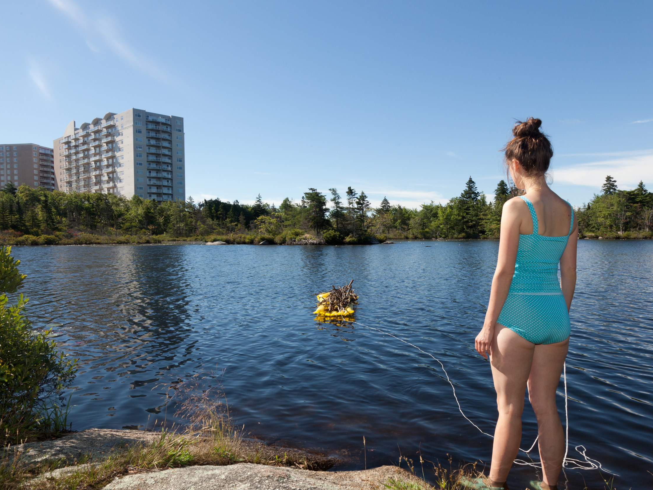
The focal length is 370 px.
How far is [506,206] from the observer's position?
9.18 feet

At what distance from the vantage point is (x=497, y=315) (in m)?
2.90

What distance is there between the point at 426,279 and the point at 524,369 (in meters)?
23.3

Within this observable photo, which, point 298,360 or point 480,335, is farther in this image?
point 298,360

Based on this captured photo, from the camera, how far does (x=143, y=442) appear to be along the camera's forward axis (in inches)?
184

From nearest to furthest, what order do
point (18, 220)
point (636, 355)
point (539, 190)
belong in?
point (539, 190) < point (636, 355) < point (18, 220)

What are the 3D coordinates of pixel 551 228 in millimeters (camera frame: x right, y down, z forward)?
(1772, -124, 2866)

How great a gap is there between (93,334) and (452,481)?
39.2 ft

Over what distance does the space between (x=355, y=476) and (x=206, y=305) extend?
1432 centimetres

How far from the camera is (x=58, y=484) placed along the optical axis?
3.18 meters

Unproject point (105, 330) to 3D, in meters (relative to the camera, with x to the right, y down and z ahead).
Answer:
(-7.40, 2.89, 12.66)

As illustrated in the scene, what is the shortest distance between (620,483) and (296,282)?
2122cm

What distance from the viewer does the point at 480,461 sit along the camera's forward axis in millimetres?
4831

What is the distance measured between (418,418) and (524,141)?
495 centimetres

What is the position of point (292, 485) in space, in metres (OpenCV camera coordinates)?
(-0.31, 2.21, 3.42)

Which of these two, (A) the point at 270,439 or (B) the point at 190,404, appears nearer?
(A) the point at 270,439

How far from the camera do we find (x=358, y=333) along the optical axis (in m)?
12.4

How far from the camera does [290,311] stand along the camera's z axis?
15837 mm

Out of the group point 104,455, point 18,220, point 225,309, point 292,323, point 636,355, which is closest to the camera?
point 104,455

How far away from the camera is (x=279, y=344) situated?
436 inches

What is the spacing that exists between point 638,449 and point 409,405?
129 inches

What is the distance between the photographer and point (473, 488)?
3.42 metres

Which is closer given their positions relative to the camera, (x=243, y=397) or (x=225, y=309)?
(x=243, y=397)
